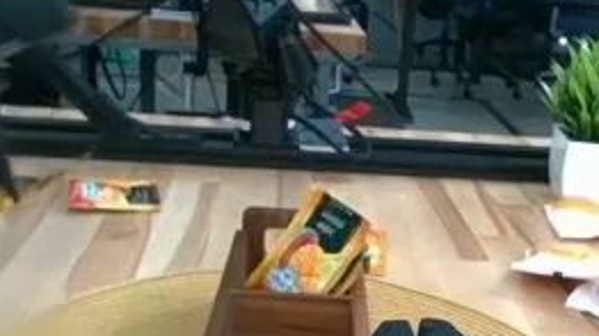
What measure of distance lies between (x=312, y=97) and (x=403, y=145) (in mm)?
108

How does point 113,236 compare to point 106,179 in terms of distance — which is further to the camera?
point 106,179

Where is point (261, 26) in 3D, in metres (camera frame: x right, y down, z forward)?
(-0.032, -0.125, 0.686)

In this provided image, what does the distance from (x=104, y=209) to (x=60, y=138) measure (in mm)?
159

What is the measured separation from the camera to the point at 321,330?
0.370 metres

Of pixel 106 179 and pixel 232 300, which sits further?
pixel 106 179

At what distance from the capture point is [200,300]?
1.538 ft

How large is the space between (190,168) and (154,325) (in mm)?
310

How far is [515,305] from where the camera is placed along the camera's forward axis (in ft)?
1.578

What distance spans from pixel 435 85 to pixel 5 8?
3856mm

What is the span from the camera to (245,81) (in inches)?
28.65

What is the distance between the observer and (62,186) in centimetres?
66.2

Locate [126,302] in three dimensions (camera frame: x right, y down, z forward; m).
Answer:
(-0.106, 0.084, 0.462)

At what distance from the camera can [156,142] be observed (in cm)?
74.4

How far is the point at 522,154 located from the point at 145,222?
0.402 metres

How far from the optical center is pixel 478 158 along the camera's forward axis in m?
0.753

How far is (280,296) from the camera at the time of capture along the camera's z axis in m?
0.372

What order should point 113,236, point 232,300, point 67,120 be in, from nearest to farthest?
point 232,300 < point 113,236 < point 67,120

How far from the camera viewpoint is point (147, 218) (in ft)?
1.972

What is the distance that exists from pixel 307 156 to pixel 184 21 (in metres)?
0.930

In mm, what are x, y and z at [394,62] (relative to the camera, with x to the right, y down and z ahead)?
(490, -529, 3829)

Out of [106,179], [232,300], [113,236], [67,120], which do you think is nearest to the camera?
[232,300]
